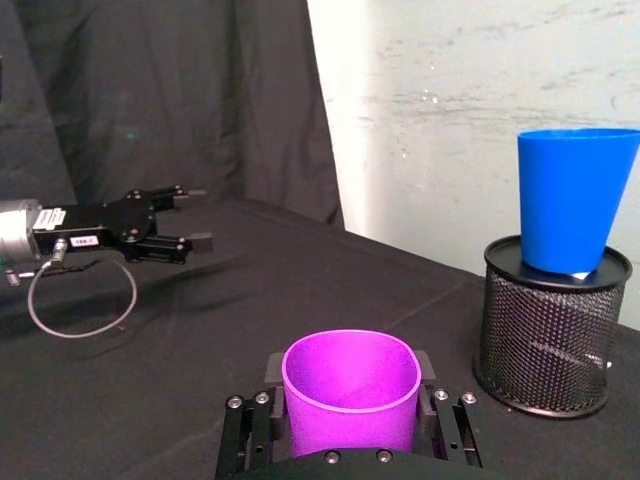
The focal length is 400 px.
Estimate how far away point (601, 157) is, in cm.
20.6
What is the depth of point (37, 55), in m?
0.65
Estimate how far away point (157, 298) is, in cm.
46.6
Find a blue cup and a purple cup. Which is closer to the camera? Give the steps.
Blue cup: at (574, 170), depth ≈ 21.3 cm
Purple cup: at (352, 380), depth ≈ 17.0 cm
Depths: 17.0 < 21.3
Closer to the camera: purple cup
